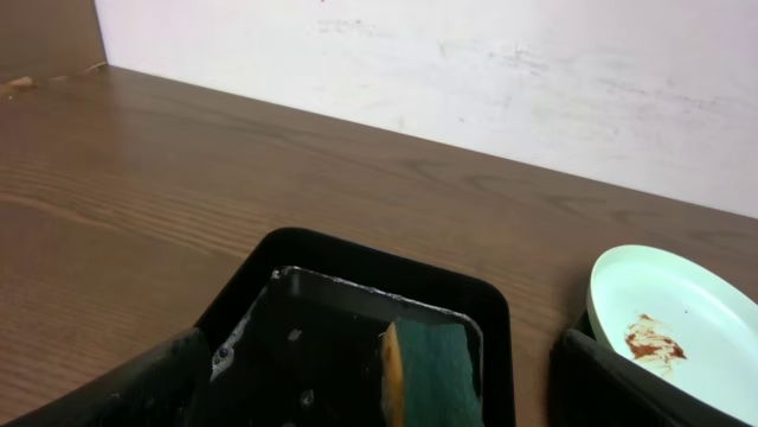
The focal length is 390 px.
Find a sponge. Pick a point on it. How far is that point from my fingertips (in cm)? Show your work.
Where the fingertips would meet: pixel (378, 350), depth ≈ 9.5 cm
Sponge: pixel (430, 399), depth ≈ 21.7 cm
Forward = object depth - fingertip depth = 21.7 - 9.5 = 12.2 cm
Right of the fingertips ≈ 2.8 cm
Down from the fingertips ≈ 7.1 cm
Total distance = √(forward² + right² + down²) = √(12.2² + 2.8² + 7.1²) = 14.4 cm
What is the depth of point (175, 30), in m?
0.570
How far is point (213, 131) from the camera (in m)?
0.502
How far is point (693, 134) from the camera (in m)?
0.525
